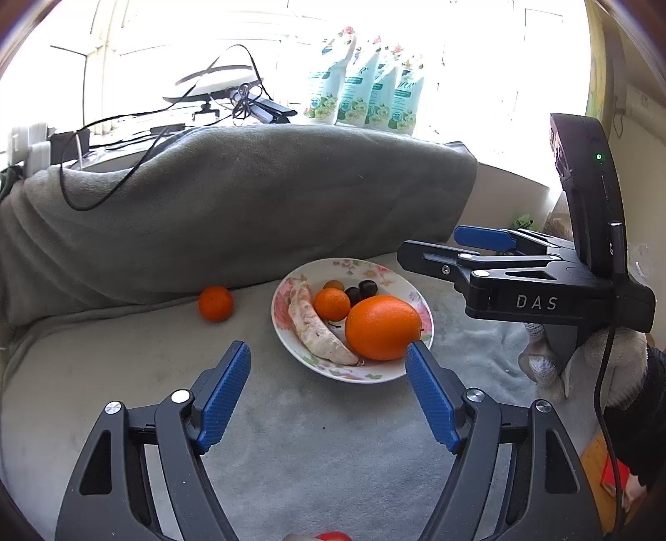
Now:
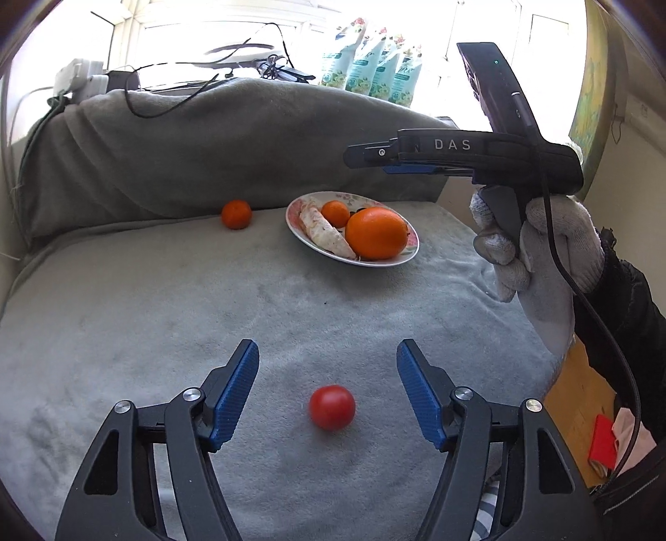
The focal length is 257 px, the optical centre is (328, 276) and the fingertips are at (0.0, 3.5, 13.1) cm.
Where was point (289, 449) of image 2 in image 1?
out of view
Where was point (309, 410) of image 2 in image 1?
out of view
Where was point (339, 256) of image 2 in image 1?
[339, 369]
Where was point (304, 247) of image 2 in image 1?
[295, 359]
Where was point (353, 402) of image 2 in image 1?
[353, 540]
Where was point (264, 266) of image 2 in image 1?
[252, 380]
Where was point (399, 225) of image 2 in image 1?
[411, 322]
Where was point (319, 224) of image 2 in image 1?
[312, 328]
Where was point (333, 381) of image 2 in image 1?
[334, 520]
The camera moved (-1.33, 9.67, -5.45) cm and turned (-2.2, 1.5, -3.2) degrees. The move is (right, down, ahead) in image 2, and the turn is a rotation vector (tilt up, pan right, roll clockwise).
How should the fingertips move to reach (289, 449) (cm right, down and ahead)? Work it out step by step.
In image 1: out of view, so can't triangulate
Estimated depth ≈ 14.1 cm
Right of the camera ≈ -2.5 cm
Down from the camera ≈ 11.5 cm
Offset = (right, down, depth) − fingertips = (-2.5, 11.5, 14.1) − (0.0, 3.5, 13.1) = (-2.5, 8.0, 1.0) cm
Between the fingers? no
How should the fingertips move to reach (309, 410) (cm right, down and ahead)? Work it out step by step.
In image 1: out of view, so can't triangulate
Estimated depth ≈ 15.7 cm
Right of the camera ≈ -1.2 cm
Down from the camera ≈ 9.0 cm
Offset = (right, down, depth) − fingertips = (-1.2, 9.0, 15.7) − (0.0, 3.5, 13.1) = (-1.2, 5.5, 2.6) cm
Between the fingers? no
